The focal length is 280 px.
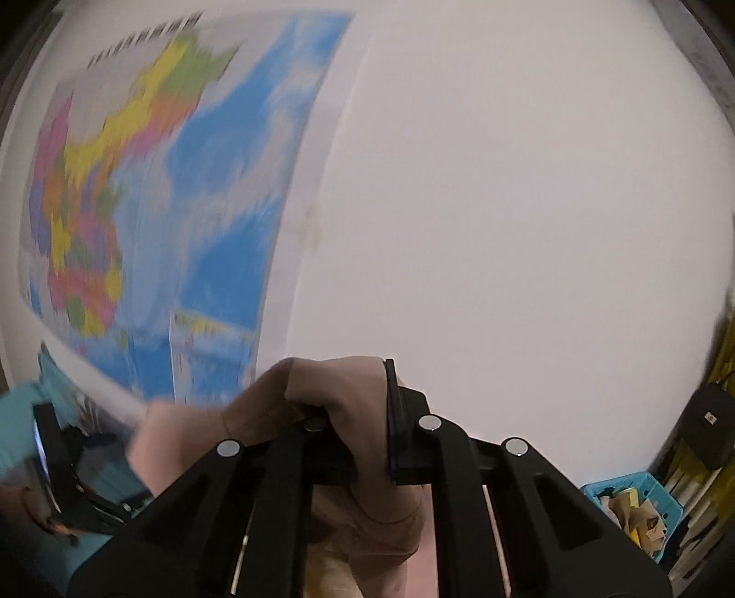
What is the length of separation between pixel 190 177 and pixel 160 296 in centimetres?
16.9

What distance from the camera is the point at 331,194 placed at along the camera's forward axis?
12.12 inches

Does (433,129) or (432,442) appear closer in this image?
(432,442)

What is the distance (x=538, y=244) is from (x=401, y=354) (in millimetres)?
231

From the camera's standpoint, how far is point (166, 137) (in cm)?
27.5

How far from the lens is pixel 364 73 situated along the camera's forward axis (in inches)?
10.69

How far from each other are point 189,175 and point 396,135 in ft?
0.89

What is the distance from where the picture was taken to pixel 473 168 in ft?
0.99

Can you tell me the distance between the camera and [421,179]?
1.000ft

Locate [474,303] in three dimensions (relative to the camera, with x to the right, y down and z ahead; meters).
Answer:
(0.130, 0.003, 0.333)

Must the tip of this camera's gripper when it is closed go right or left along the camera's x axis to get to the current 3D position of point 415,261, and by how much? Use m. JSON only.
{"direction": "right", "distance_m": 0.053}

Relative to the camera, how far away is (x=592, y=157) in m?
0.29

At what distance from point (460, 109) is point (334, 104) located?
156 mm

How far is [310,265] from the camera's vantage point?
0.32 m

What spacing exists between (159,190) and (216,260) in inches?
5.70

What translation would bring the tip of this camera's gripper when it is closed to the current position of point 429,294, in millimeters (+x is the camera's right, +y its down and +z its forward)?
(71, -44, 202)

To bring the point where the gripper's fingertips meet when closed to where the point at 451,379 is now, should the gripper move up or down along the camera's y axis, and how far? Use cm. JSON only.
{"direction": "down", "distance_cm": 6.5}

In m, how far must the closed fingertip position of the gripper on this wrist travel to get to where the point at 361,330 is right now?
0.20

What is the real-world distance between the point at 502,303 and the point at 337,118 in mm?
307

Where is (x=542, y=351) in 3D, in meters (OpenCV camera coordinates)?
(0.246, 0.072, 0.344)

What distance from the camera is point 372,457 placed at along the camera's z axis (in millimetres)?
72

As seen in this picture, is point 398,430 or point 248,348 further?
point 248,348

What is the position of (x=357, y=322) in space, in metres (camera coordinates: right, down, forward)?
(-0.014, 0.025, 0.334)

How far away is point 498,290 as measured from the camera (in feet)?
1.08

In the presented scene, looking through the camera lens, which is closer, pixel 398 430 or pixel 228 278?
pixel 398 430
